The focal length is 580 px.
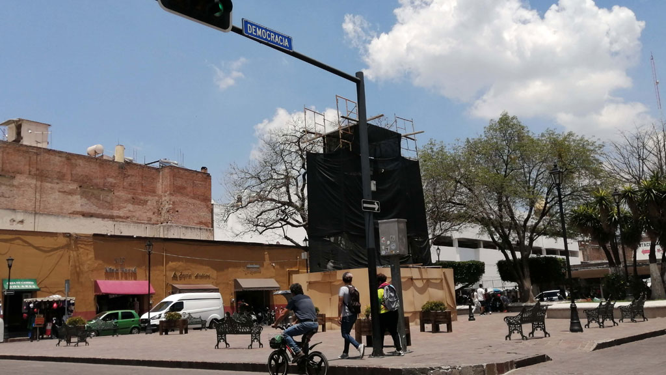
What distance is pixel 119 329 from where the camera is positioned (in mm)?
30297

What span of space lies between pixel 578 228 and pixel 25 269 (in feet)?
106

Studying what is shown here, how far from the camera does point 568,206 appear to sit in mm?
37625

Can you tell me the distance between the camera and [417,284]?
2541 cm

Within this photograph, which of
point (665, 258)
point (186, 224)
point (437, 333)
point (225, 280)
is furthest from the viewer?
point (186, 224)

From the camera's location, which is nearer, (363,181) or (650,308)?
(363,181)

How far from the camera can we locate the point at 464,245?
2936 inches

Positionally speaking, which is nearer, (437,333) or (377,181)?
(437,333)

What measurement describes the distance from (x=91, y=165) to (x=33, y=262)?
50.7 ft

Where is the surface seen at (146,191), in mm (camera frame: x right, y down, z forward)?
(-16339, 314, 51094)

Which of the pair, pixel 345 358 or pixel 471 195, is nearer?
pixel 345 358

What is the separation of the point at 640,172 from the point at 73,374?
40.7 meters

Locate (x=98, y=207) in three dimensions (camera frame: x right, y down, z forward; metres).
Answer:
(-18.85, 1.59, 46.84)

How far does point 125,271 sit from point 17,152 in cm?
1351

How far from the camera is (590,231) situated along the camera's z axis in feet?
113

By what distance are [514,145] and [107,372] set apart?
29664mm

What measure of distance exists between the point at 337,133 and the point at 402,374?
71.1ft

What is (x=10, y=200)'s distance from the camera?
135 feet

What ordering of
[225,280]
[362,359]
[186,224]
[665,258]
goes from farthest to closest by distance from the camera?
[186,224] > [225,280] > [665,258] > [362,359]

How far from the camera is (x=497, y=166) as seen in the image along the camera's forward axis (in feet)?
122

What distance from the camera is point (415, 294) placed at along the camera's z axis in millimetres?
25234

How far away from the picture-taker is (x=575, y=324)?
17109 millimetres

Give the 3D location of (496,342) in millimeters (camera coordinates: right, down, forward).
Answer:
(4226, 3991, 15055)
